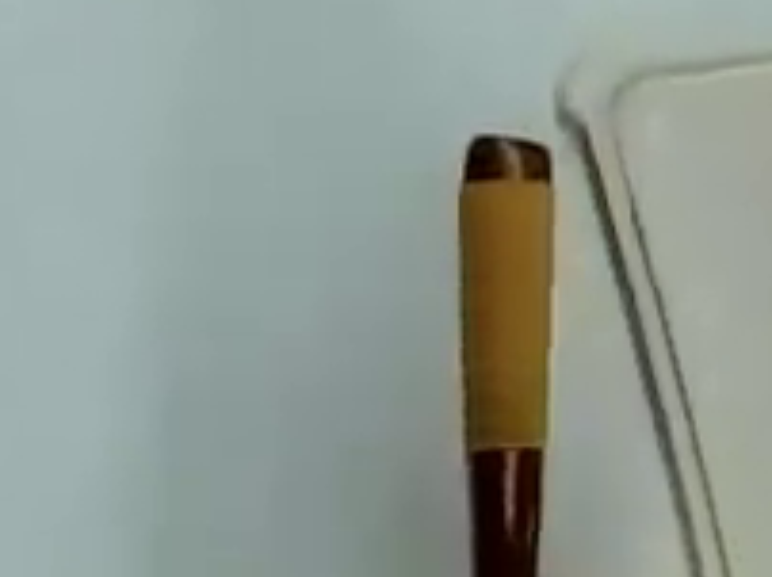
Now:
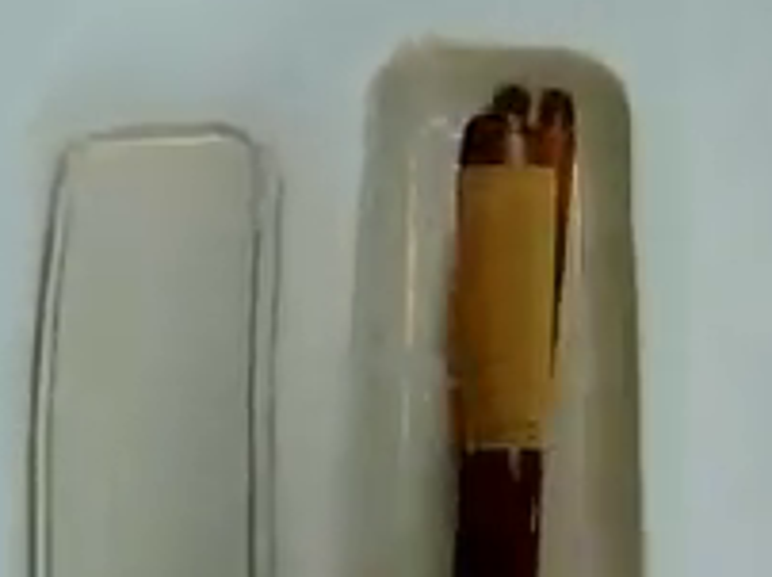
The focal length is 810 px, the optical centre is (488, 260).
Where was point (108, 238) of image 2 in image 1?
[681, 189]
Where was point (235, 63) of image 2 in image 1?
out of view
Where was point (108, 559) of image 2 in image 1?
out of view
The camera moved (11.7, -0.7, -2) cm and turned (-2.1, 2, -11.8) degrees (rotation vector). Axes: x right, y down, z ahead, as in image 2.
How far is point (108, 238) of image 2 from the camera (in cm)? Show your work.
Match in image 1: (681, 189)
Lens distortion: too large to triangulate
Depth by eye ≈ 16.5 cm
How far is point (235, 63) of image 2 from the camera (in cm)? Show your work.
Match in image 1: out of view, so can't triangulate
Depth by eye ≈ 18.0 cm
